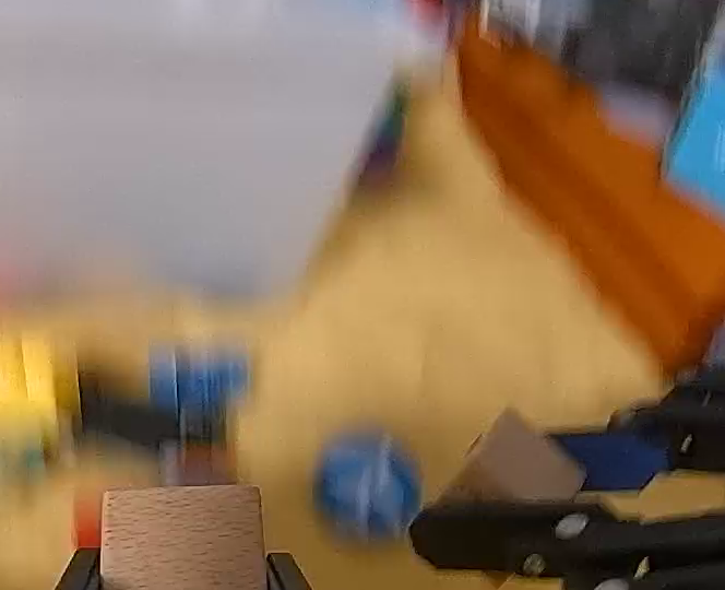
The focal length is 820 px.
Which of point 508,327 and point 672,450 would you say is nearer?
point 672,450

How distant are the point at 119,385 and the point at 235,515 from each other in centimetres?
14.4

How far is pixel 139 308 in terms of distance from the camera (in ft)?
0.98

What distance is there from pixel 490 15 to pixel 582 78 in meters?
0.09

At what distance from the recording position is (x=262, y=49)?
247 millimetres

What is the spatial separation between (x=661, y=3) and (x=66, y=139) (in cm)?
46.8

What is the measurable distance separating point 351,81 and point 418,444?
13.6 centimetres

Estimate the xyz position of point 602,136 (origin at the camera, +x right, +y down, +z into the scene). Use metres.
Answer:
(0.146, -0.096, 0.470)

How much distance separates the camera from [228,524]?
132 millimetres

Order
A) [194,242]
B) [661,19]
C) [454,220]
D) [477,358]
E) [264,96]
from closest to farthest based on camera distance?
[264,96] → [194,242] → [477,358] → [454,220] → [661,19]

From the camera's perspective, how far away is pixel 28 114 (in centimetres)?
23.2

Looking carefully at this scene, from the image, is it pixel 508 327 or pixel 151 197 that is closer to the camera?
pixel 151 197

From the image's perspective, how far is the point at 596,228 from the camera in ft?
1.56

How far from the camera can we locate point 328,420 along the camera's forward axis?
0.985 ft

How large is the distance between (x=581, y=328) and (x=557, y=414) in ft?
0.24

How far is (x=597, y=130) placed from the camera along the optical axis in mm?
475

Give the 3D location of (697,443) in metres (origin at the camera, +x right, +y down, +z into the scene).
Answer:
(0.100, 0.040, 0.222)

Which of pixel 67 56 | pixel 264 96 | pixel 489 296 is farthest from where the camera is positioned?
pixel 489 296

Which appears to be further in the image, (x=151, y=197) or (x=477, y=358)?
(x=477, y=358)

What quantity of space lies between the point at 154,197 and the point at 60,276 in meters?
0.05

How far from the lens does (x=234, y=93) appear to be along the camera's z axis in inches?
10.39

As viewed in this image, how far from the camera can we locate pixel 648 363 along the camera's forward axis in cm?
40.8

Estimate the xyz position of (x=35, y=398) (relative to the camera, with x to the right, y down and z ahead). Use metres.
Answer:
(-0.095, 0.029, 0.222)
